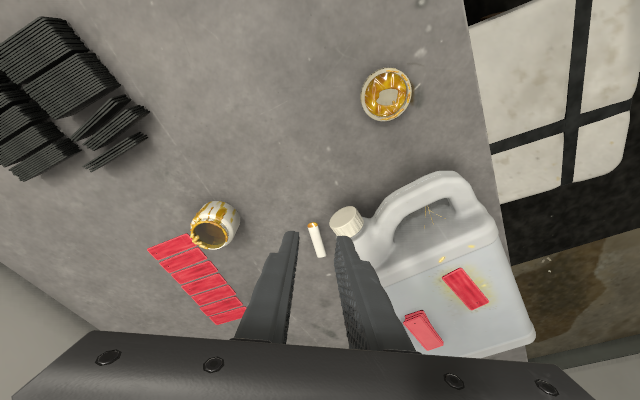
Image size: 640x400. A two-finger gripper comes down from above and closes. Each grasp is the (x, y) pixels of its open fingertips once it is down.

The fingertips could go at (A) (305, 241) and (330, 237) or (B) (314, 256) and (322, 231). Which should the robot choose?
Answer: A

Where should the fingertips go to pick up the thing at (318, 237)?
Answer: [[306, 240], [329, 236]]

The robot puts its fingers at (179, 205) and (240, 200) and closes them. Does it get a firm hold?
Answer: No

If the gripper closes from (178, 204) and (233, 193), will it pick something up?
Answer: No

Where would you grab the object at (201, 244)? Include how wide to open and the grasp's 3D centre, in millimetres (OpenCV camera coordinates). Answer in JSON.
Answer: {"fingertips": [[190, 209], [242, 235]], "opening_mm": 83, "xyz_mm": [-154, 34, 393]}

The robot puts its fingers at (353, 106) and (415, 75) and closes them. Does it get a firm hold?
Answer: Yes

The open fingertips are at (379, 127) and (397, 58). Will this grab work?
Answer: Yes

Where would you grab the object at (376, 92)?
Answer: [[363, 123], [407, 61]]

